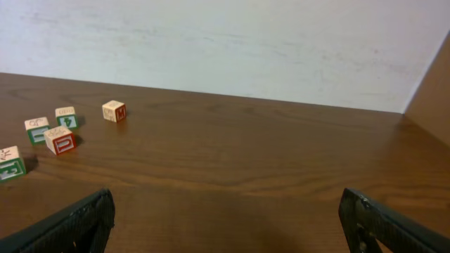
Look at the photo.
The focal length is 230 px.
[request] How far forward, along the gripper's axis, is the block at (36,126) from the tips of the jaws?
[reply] The block at (36,126): 25.4 centimeters.
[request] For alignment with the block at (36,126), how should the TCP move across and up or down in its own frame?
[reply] It's 29.9 centimeters to the left and 7.9 centimeters down in the gripper's frame.
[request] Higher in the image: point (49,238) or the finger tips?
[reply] In the image, the finger tips appear higher than point (49,238).
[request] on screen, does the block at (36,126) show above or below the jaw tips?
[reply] The block at (36,126) appears above the jaw tips in the camera image.
